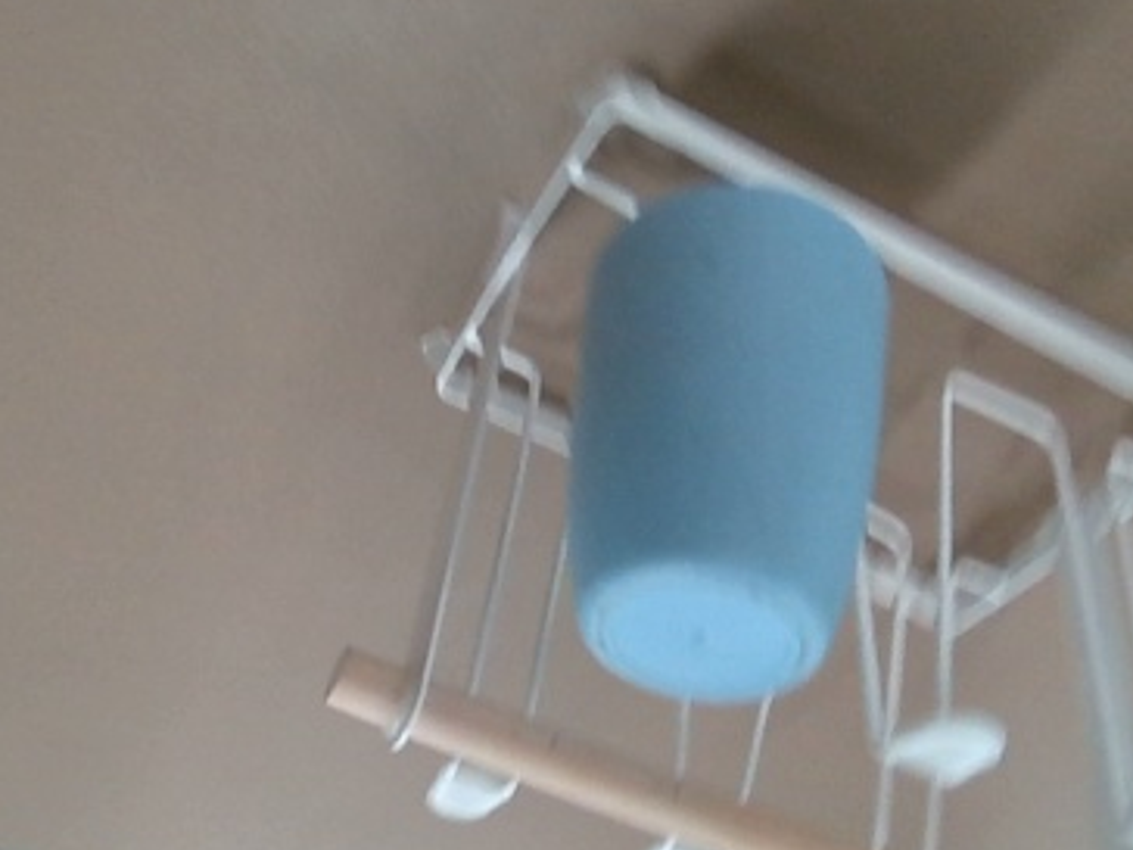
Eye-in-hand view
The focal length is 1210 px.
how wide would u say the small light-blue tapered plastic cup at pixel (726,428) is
6.5 cm

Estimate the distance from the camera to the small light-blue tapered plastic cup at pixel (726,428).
24.1 cm

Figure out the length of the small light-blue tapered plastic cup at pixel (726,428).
11.5 cm

